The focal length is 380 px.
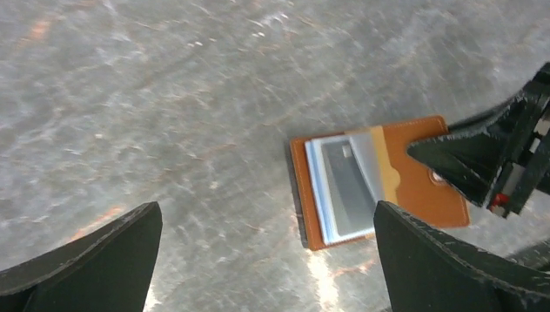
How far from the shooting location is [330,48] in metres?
0.378

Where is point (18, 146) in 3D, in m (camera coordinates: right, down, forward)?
(-0.210, -0.007, 0.305)

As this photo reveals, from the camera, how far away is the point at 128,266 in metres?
0.112

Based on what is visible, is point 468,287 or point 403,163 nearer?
point 468,287

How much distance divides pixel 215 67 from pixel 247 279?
0.194 metres

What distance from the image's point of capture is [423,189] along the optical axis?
33.9cm

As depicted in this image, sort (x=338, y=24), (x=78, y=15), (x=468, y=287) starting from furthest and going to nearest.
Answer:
(x=338, y=24) → (x=78, y=15) → (x=468, y=287)

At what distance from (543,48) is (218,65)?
37.7 cm

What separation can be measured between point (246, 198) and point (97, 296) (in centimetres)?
24.9

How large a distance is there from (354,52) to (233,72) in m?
0.126

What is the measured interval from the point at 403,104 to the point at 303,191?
14.5 cm

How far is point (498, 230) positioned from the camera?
39.4cm

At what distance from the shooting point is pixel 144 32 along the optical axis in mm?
340

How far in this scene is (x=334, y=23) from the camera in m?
0.383

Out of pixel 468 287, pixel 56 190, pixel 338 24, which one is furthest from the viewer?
pixel 338 24

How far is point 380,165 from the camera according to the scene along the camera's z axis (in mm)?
345

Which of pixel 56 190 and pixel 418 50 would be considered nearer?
pixel 56 190

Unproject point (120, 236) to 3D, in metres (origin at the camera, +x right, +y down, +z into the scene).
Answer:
(-0.044, 0.023, 0.106)

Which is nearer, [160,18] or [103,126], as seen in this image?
[103,126]

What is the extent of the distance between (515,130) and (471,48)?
0.206 m

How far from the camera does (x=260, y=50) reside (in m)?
0.362

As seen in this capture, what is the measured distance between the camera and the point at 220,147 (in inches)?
13.45

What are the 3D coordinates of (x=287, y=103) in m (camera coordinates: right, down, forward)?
(0.012, -0.050, 0.361)
